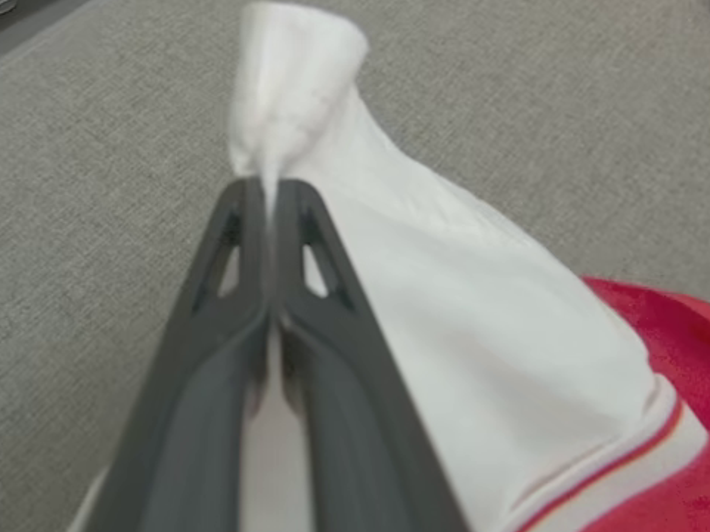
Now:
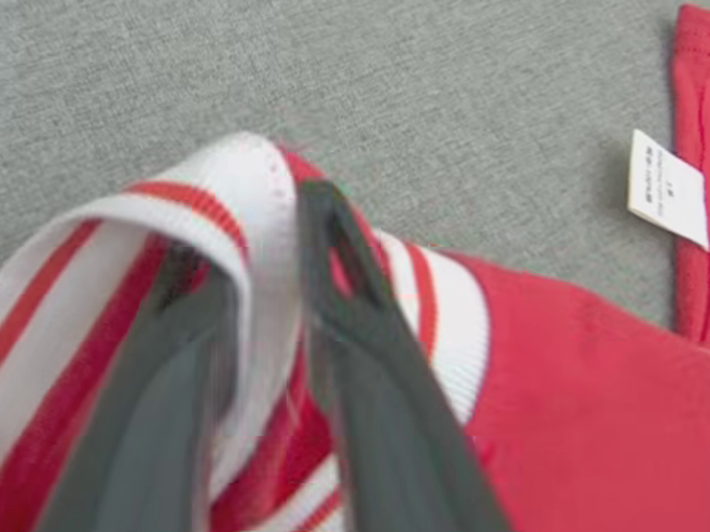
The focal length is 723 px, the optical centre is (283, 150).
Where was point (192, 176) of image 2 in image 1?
moved
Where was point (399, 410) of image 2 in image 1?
on the gripper
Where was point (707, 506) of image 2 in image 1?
out of view
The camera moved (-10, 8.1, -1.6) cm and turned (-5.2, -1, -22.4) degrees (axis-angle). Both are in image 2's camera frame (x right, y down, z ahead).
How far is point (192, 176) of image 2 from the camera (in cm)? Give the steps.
In image 1: it moved, so can't triangulate
Depth ≈ 10.1 cm
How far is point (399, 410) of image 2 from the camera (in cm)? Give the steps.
In image 1: it moves with the camera, so can't triangulate
Depth ≈ 6.7 cm
